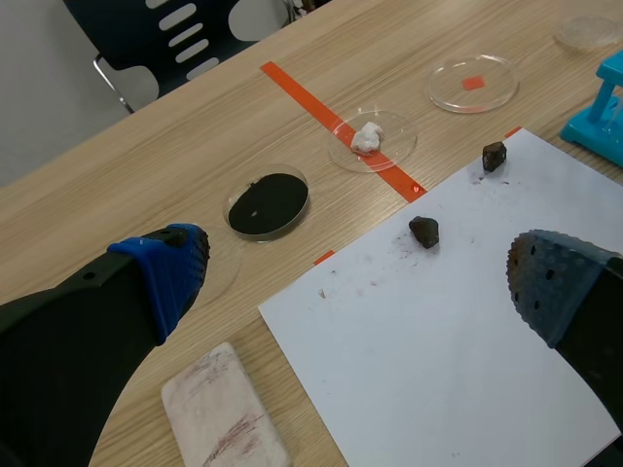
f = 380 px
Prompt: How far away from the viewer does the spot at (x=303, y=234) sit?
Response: 335 mm

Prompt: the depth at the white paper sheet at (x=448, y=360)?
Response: 249 mm

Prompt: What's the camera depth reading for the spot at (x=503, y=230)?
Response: 292 mm

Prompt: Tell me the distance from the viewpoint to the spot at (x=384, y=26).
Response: 493 mm

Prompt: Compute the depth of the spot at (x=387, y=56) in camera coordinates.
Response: 455 mm

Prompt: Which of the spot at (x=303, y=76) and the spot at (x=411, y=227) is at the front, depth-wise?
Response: the spot at (x=411, y=227)

